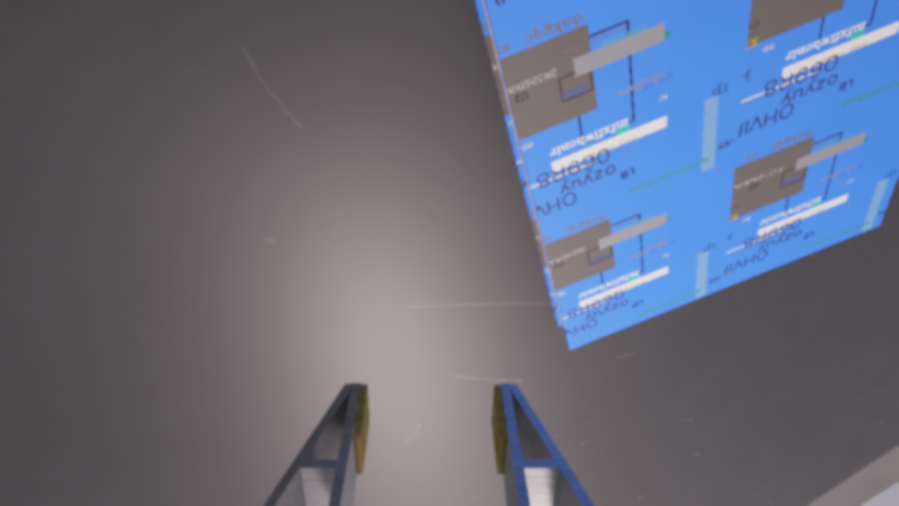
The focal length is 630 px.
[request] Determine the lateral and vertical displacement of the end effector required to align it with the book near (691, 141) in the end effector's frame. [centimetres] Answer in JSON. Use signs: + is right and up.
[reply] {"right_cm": 7.4, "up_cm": 3.6}
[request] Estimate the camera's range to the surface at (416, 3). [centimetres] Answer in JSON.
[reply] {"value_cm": 14.1}
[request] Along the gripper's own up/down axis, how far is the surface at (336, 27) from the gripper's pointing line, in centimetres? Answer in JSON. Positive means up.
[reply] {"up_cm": 7.1}
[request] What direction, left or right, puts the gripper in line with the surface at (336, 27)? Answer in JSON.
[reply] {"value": "left"}
